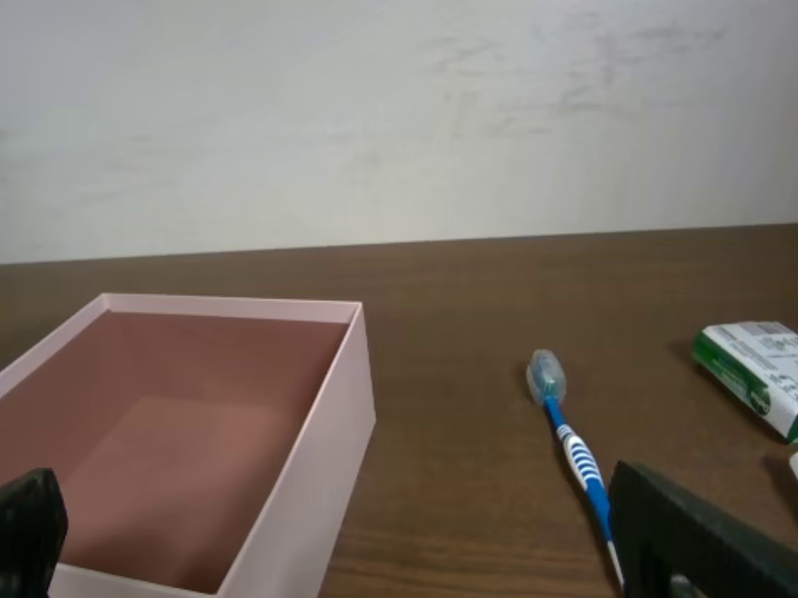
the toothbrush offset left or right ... 146mm to the right
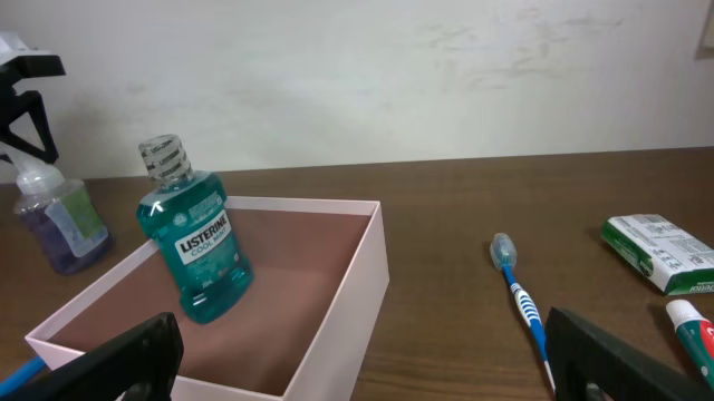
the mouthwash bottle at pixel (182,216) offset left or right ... 143mm to the left
